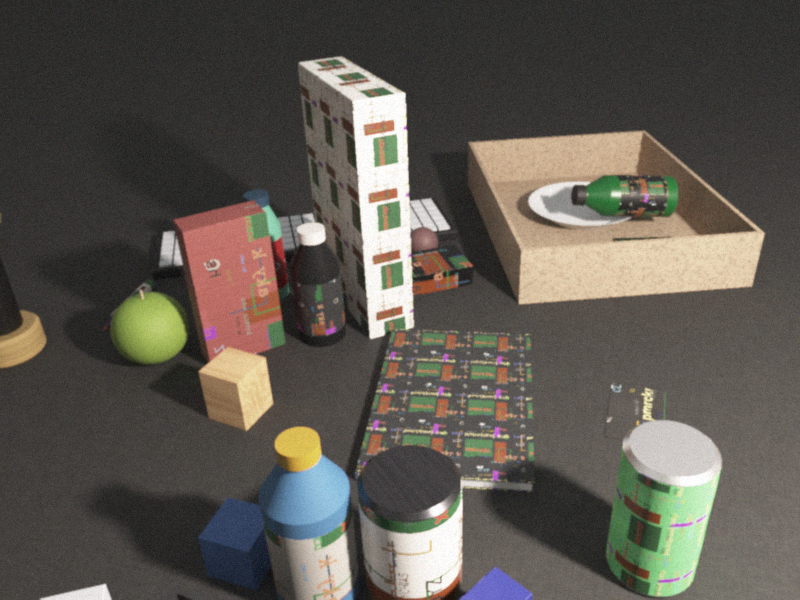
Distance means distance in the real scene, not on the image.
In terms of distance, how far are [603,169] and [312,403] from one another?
0.74 meters

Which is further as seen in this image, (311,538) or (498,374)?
(498,374)

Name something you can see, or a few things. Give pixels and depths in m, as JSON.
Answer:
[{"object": "ball", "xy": [423, 239], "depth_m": 1.008}, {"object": "cube", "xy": [236, 544], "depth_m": 0.554}]

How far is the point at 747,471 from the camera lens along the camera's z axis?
2.156ft

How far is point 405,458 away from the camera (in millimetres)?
532

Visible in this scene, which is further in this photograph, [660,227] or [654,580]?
[660,227]

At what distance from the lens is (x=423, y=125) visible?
1.55m

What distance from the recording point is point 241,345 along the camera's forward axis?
2.728 feet

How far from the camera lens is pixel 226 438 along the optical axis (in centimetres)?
72.3

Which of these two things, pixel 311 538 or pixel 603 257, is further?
pixel 603 257

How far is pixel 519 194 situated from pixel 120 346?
2.242 ft

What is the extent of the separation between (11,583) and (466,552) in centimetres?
36.5

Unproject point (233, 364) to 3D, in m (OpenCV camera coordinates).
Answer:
(-0.166, 0.064, 0.728)

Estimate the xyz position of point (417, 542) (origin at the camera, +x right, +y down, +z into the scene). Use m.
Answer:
(0.012, 0.165, 0.497)

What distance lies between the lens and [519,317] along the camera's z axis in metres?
0.89

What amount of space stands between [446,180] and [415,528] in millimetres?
871

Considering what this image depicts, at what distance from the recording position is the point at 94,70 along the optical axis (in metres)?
2.11

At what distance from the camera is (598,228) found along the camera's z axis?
1.08m
